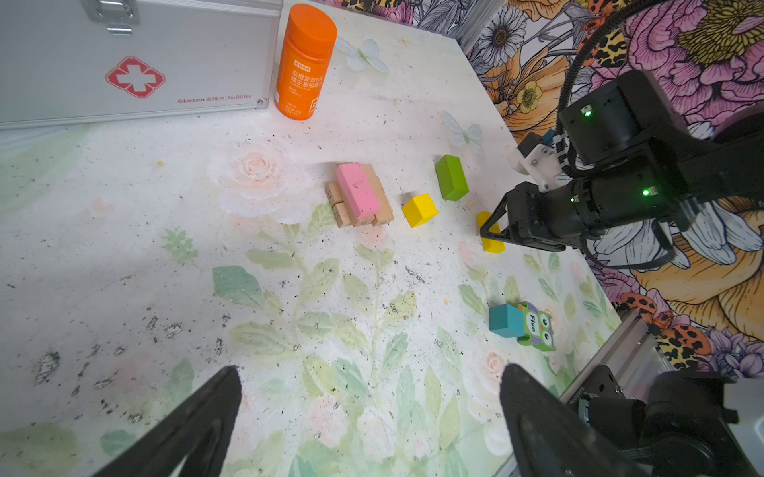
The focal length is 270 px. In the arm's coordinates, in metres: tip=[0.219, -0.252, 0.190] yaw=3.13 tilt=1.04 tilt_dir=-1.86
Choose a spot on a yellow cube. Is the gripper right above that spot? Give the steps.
Yellow cube: pixel (420, 211)
Going straight down, the gripper lands at: (283, 388)
Gap right in the image ≈ 0.140 m
Gap up in the image ≈ 0.190 m
Image right, in the arm's axes = (cos(yaw), sin(yaw)) = (cos(3.13), sin(3.13)) = (-1.000, 0.012)
Image up, in the arm's axes = (-sin(yaw), cos(yaw)) = (-0.012, -1.000)
Move = gap right × image right + gap up × image up = 0.140 × (-1.000, 0.012) + 0.190 × (-0.012, -1.000) = (-0.142, -0.188) m
Target = tip + move = (0.219, -0.252) + (-0.142, -0.188) = (0.077, -0.440) m
Length of the move = √((-0.142)² + (-0.188)²) = 0.236 m
Lined up (within 0.02 m)? 0.236 ≥ 0.02, so no
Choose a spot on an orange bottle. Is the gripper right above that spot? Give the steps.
Orange bottle: pixel (311, 30)
Going straight down, the gripper lands at: (283, 388)
Gap right in the image ≈ -0.035 m (measured parallel to the ground, though from here the point appears right of the landing spot)
Gap up in the image ≈ 0.296 m
Image right, in the arm's axes = (cos(yaw), sin(yaw)) = (cos(3.13), sin(3.13)) = (-1.000, 0.012)
Image up, in the arm's axes = (-sin(yaw), cos(yaw)) = (-0.012, -1.000)
Move = gap right × image right + gap up × image up = -0.035 × (-1.000, 0.012) + 0.296 × (-0.012, -1.000) = (0.031, -0.296) m
Target = tip + move = (0.219, -0.252) + (0.031, -0.296) = (0.250, -0.548) m
Length of the move = √(0.031² + (-0.296)²) = 0.298 m
Lined up (within 0.02 m)? 0.298 ≥ 0.02, so no
